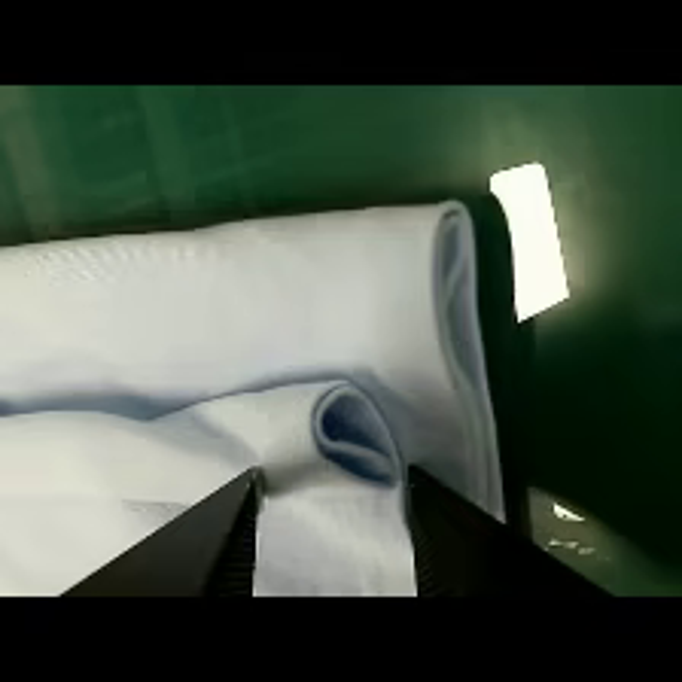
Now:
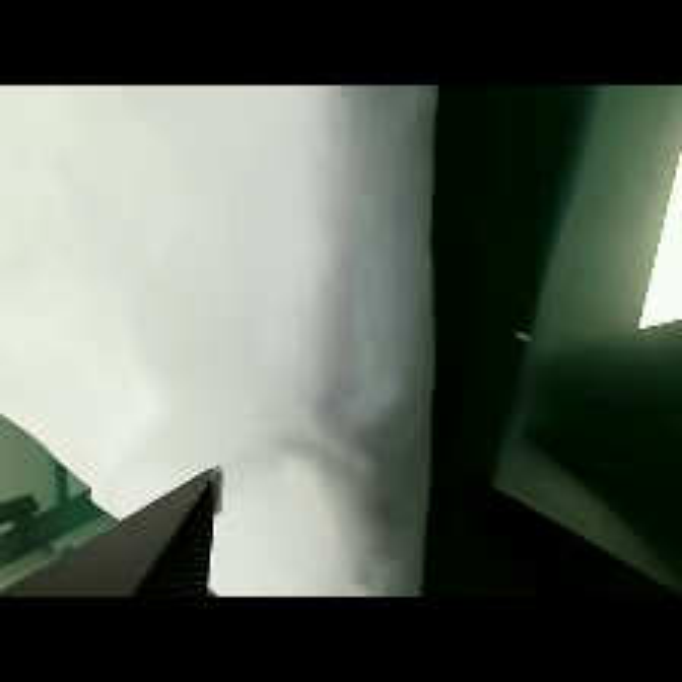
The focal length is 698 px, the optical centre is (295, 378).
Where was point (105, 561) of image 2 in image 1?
on the gripper
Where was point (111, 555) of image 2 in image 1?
on the gripper
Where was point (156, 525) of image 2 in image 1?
on the gripper
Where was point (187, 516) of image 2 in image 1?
on the gripper
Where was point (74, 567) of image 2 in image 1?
on the gripper
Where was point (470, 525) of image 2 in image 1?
on the gripper
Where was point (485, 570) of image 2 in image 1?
on the gripper
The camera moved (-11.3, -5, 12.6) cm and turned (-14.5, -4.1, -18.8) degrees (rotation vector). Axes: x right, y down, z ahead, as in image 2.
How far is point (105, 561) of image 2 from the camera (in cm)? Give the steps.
Same point in image 1: it moves with the camera, so can't triangulate
Depth ≈ 11.7 cm
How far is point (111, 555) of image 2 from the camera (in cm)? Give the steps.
Same point in image 1: it moves with the camera, so can't triangulate
Depth ≈ 11.9 cm
